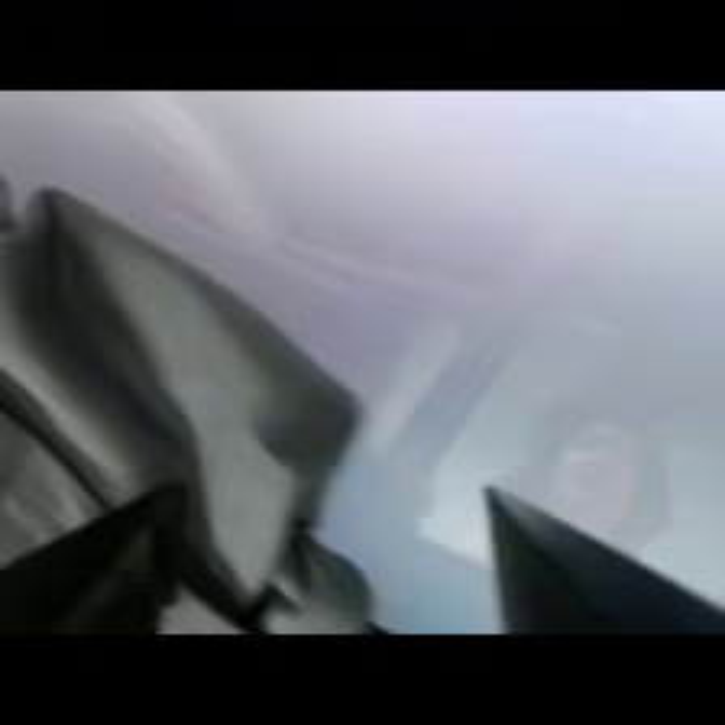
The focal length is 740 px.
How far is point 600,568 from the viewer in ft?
0.398

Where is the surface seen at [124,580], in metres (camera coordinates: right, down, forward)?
(-0.033, 0.031, 0.129)

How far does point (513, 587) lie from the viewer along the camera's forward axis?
147mm

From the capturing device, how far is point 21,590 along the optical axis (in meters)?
0.108

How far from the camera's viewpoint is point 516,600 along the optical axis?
14.6cm

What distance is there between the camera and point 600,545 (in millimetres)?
133

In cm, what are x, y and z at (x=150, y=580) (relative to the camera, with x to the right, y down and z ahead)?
(-3.1, 3.4, 14.2)

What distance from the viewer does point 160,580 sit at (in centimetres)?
14.8

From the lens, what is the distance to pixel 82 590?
0.113m

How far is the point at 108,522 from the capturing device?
13.7 cm

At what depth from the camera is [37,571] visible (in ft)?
0.378
